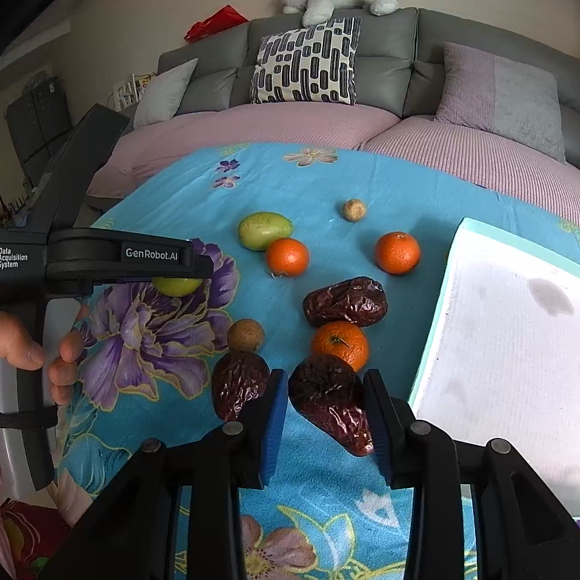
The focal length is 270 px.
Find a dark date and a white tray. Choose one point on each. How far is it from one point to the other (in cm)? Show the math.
Dark date: at (331, 402), depth ≈ 11.5 cm
White tray: at (525, 379), depth ≈ 15.3 cm
Offset in the image plane ≈ 14.4 cm
Depth offset = 15.3 - 11.5 = 3.8 cm
Total distance = √(offset in the image plane² + depth offset²) = √(14.4² + 3.8²) = 14.9 cm
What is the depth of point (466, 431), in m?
0.139
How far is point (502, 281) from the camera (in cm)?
21.2
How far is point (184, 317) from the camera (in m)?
0.204
